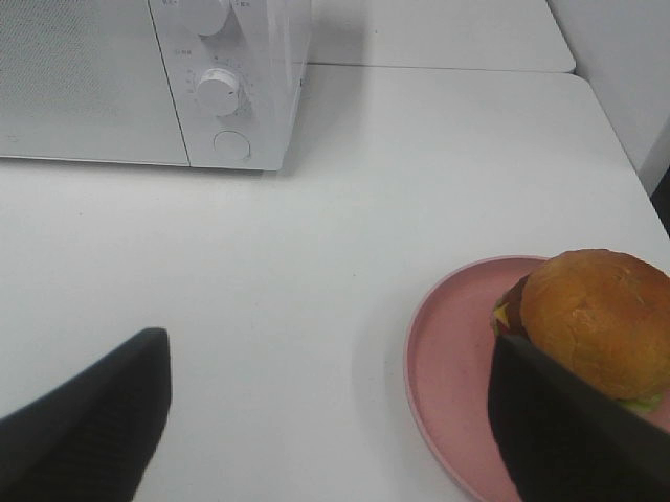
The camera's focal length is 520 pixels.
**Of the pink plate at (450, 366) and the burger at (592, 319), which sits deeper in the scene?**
The pink plate.

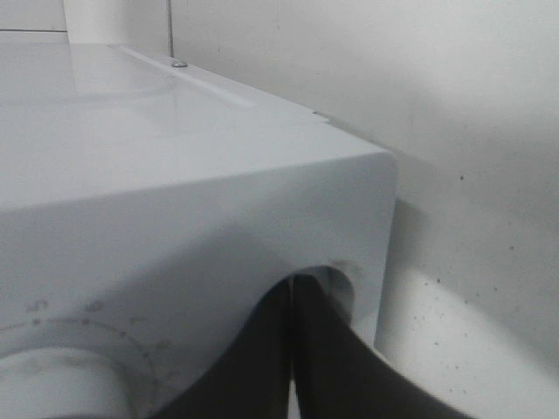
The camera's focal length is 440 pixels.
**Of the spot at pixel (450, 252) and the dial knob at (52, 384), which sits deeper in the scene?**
The spot at pixel (450, 252).

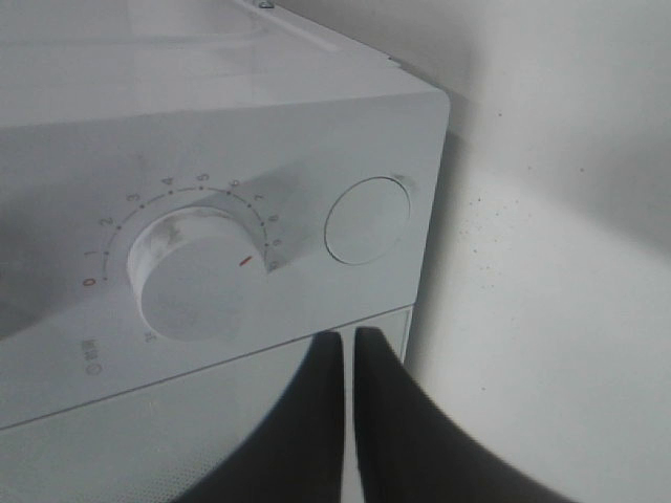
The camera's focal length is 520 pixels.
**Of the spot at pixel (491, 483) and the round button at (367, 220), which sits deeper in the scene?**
The round button at (367, 220).

